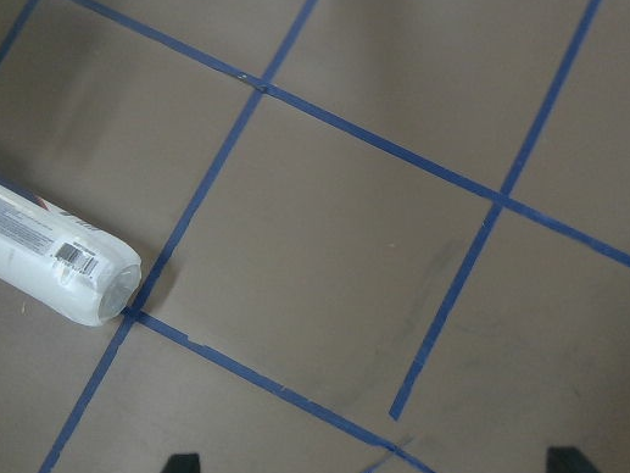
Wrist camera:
What distance is pixel <352, 373> from the camera at?
1) 48.6cm 2) 23.3cm 3) 11.1cm 4) 5.3cm
1
Determine whether pixel <386, 143> is positioned at a distance of less than 40cm from the camera.
1) Yes 2) No
2
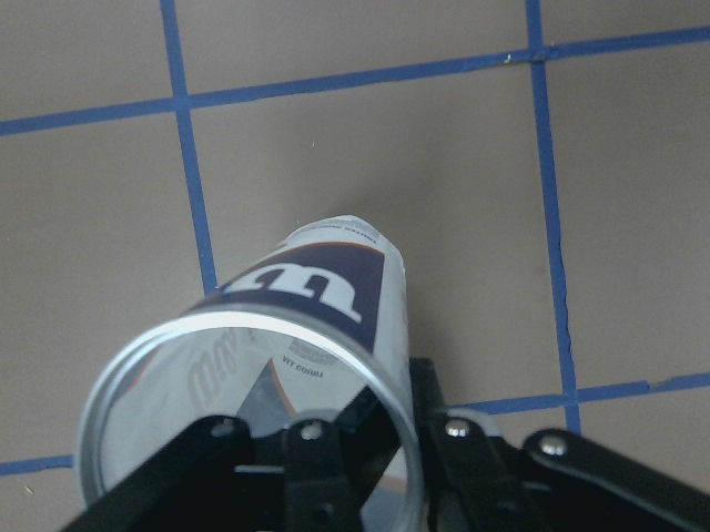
What distance is pixel <306, 286> from the camera at?
1) 2.7cm 2) 15.2cm 3) 4.8cm 4) 8.6cm
2
Determine whether pixel <500, 224> is positioned at a distance of less than 20cm from the camera.
1) No 2) Yes
1
